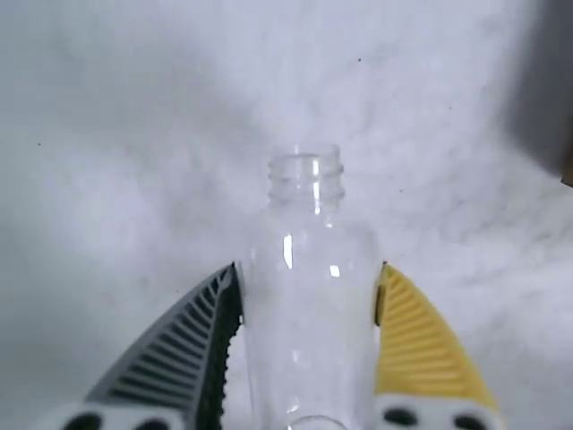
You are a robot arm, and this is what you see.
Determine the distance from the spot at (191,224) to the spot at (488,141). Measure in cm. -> Around 13.4cm.
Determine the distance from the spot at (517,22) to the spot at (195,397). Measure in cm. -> Around 17.0cm.
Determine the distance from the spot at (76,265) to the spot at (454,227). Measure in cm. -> Around 17.7cm.
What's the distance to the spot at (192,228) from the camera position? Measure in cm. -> Depth: 18.5cm.
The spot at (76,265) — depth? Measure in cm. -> The depth is 19.1cm.
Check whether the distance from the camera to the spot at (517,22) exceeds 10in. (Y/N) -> N
